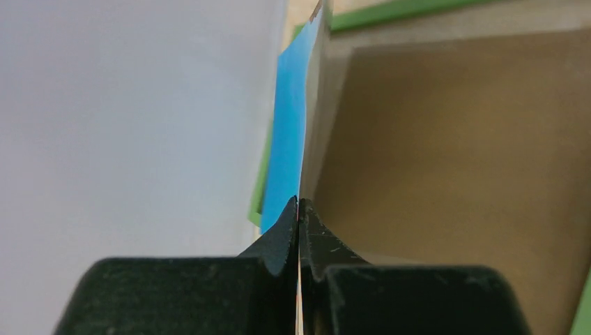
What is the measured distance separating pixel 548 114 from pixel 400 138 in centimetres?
13.5

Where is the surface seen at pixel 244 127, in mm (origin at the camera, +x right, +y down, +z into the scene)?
(-99, -72, 538)

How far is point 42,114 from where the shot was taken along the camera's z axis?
36.2 centimetres

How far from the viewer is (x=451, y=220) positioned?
0.949ft

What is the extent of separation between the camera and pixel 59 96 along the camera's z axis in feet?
1.219

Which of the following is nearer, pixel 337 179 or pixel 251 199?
pixel 337 179

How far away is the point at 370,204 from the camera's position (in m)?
0.363

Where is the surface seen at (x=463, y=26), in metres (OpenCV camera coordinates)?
(0.169, -0.145, 0.308)

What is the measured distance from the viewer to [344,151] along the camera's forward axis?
406mm

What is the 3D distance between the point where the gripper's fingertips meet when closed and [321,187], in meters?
0.281

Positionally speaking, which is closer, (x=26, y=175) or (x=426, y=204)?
(x=426, y=204)

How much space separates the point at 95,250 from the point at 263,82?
375 mm

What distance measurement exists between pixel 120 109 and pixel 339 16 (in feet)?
1.117

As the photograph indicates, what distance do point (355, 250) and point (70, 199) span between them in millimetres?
369

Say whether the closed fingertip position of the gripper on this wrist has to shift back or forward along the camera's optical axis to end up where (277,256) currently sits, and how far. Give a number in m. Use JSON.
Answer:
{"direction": "back", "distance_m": 0.070}

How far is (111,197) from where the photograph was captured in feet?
1.357

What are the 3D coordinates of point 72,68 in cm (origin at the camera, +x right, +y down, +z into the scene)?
(-29.0, -12.6, 37.8)

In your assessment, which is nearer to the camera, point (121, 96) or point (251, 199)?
point (121, 96)

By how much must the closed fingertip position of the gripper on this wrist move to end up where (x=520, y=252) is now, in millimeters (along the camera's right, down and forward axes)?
(181, 51, 95)

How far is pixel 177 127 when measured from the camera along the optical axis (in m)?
0.465

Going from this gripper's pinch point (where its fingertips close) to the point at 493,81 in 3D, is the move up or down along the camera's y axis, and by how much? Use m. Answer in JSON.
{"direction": "up", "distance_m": 0.100}

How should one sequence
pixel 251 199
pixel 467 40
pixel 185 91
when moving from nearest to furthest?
1. pixel 467 40
2. pixel 185 91
3. pixel 251 199

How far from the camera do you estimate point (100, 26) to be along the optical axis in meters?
0.394

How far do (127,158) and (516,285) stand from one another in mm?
471

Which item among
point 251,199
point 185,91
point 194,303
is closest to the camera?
point 194,303

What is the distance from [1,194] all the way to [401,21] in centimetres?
51.3

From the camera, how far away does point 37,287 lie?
0.369 meters
